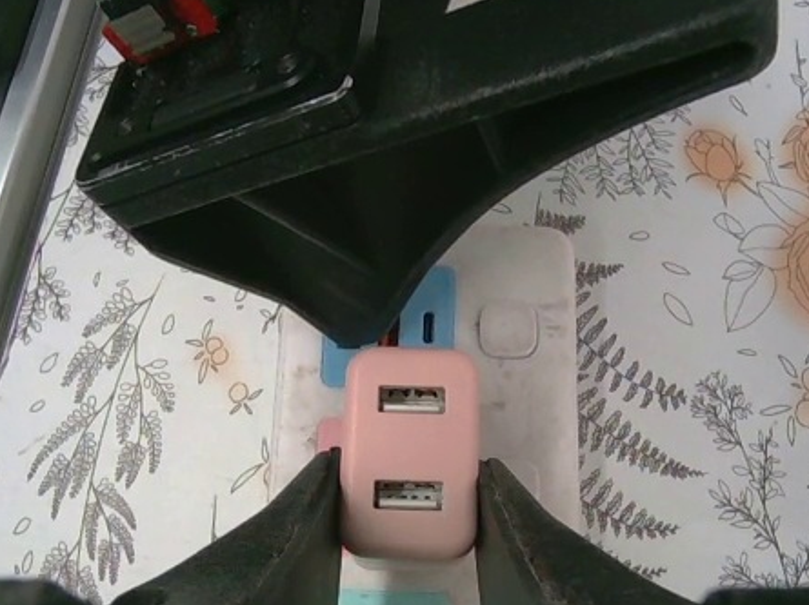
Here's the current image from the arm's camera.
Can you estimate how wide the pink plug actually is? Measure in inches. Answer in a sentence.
For the pink plug, the width is 1.0 in.
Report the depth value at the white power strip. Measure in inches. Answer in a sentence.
The camera depth at the white power strip is 7.2 in.
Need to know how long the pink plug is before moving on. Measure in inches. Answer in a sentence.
In the real world, the longest dimension of the pink plug is about 1.5 in.
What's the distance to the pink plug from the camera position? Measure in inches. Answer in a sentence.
Relative to the camera, the pink plug sits at a depth of 5.1 in.
